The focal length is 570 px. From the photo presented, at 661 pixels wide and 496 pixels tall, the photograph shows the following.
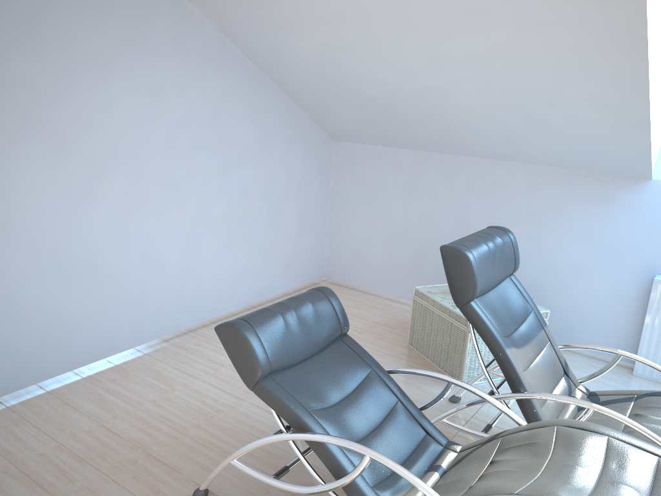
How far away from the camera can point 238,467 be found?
2598 millimetres

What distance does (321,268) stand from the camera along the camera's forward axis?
20.0 ft

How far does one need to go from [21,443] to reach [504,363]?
2622 mm

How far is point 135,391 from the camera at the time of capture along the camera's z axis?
3734 millimetres

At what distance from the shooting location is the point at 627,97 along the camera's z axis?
11.0ft

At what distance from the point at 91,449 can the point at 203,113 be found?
2.47m

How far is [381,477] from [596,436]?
886 millimetres

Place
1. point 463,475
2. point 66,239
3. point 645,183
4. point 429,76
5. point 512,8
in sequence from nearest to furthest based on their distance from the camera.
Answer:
1. point 463,475
2. point 512,8
3. point 66,239
4. point 429,76
5. point 645,183

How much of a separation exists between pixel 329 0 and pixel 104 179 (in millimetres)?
1839

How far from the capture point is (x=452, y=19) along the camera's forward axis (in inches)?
126

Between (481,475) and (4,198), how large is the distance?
9.55ft

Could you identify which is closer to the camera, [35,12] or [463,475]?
[463,475]

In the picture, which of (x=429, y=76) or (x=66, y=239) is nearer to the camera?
(x=66, y=239)

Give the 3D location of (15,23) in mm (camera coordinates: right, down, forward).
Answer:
(-1722, -1227, 3132)

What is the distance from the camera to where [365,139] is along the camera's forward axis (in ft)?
18.0

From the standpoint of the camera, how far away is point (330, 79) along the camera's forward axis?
14.7ft

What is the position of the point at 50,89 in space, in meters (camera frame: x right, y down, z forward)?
(-1.65, -0.93, 3.36)

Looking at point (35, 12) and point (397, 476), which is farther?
point (35, 12)

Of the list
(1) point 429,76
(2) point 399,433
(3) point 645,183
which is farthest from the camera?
(3) point 645,183

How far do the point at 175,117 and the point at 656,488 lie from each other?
3.59 metres

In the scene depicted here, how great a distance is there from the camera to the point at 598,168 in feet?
14.4

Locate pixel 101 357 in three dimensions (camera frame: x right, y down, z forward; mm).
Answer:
(-1613, 771, 4036)

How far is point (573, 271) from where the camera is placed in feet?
15.4
